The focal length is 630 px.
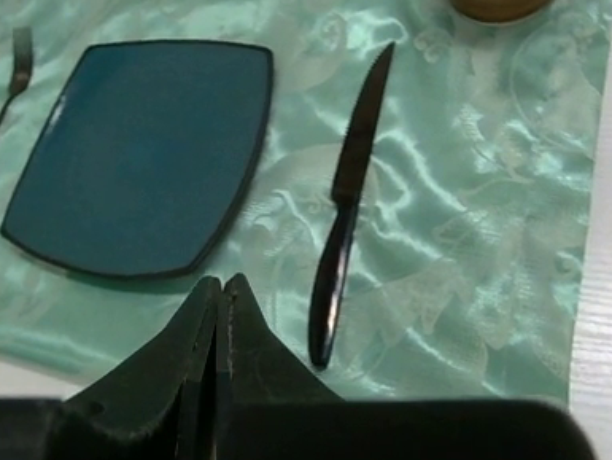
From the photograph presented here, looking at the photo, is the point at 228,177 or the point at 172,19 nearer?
the point at 228,177

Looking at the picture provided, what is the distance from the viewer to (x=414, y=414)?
0.034 meters

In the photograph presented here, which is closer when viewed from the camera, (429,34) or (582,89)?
(582,89)

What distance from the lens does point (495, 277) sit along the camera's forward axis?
32.9 centimetres

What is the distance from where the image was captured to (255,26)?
453 millimetres

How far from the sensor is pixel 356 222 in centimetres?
36.7

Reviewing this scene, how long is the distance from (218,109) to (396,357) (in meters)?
0.198

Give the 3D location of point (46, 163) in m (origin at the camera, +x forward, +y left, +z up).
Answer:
(0.444, 0.190, 0.049)

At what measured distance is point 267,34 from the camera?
44.7 centimetres

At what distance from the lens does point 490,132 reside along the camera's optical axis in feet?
1.197

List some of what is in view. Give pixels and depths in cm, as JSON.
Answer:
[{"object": "knife", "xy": [347, 212], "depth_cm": 37.0}]

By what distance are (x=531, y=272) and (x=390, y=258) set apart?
71 mm

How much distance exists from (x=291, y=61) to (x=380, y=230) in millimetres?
146

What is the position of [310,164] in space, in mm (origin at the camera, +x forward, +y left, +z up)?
(393, -2, 41)

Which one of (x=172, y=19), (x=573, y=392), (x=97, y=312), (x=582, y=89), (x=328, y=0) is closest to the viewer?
(x=573, y=392)

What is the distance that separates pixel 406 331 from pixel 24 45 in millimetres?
423

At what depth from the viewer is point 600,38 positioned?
371 millimetres

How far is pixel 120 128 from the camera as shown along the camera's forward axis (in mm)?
435
